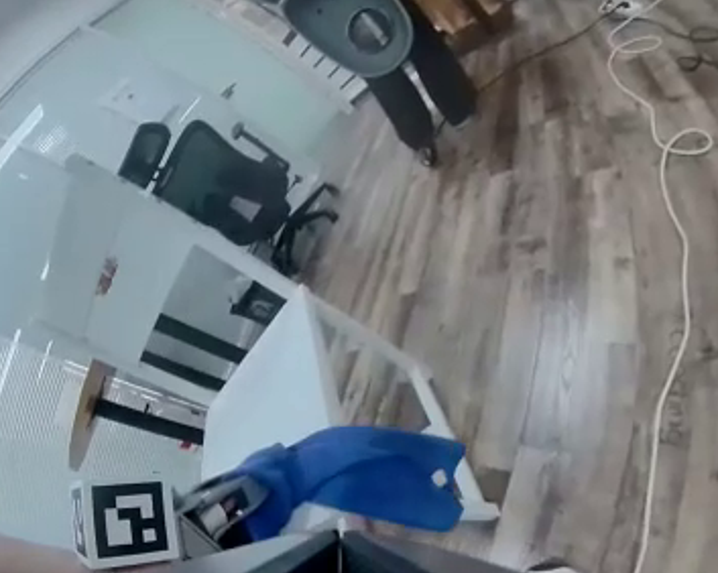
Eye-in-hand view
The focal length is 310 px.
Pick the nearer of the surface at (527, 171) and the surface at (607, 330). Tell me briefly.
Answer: The surface at (607, 330), by the look of it.
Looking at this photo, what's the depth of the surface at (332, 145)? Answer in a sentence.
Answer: The depth is 295.8 centimeters.
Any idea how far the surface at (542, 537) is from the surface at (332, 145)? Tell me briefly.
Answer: About 318.1 centimeters apart.
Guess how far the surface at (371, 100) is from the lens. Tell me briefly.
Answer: Estimated at 283.0 centimeters.
